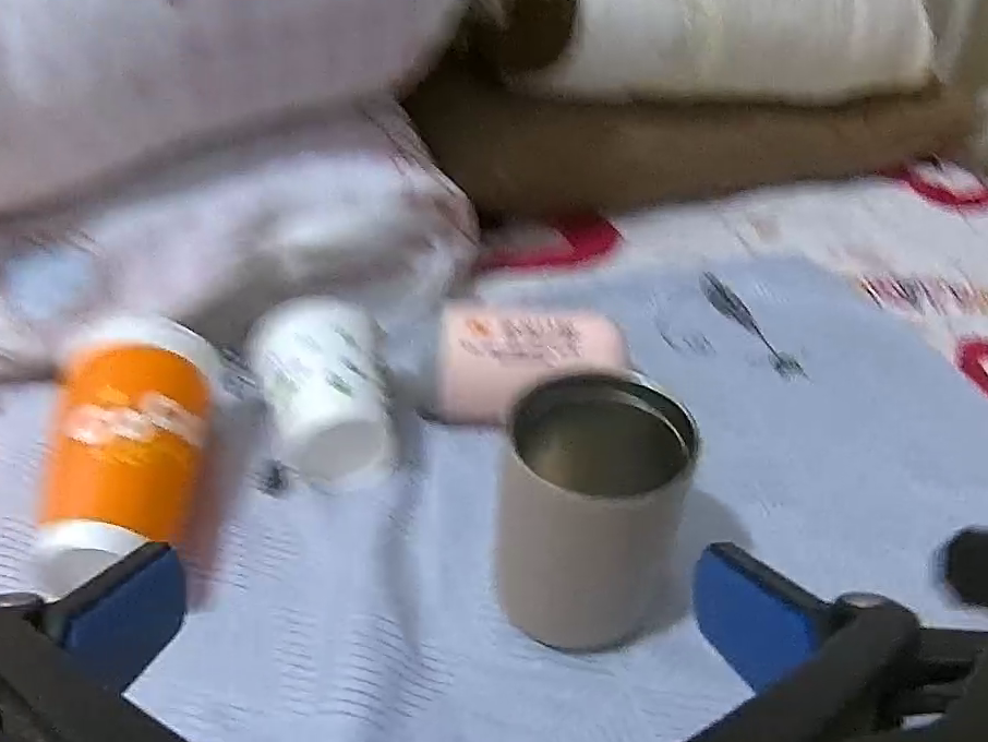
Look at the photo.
Prompt: How far should the jaws open to grab the white patterned paper cup at (326, 391)? Give it in millimeters. A rough figure will do.
Response: 65

Prompt: What is the longest measurement of the white patterned paper cup at (326, 391)? Give it in millimeters. A rough figure will do.
Response: 101

Prompt: please estimate depth for the grey metal cup at (594, 510)
Give it in millimeters. A rough figure will do.
Response: 276

Prompt: Which is closer to where the photo was taken from, the pale blue cloth or the orange cup at (125, 439)?
Response: orange cup

